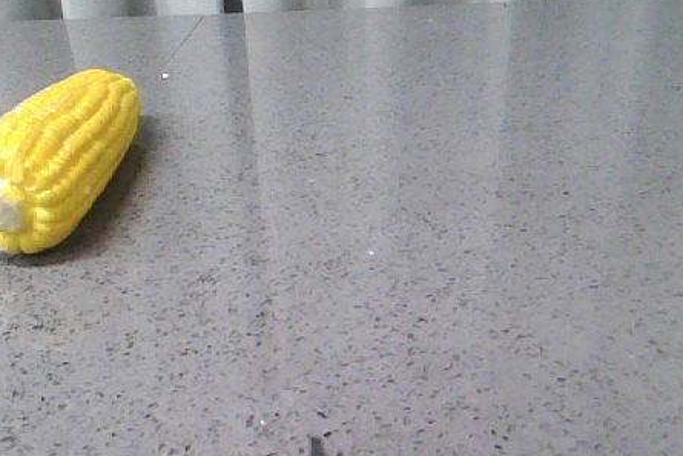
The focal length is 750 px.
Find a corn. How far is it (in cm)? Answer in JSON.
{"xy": [25, 181], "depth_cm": 28.9}
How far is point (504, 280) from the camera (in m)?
0.278
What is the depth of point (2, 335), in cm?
26.5
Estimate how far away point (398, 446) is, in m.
0.208
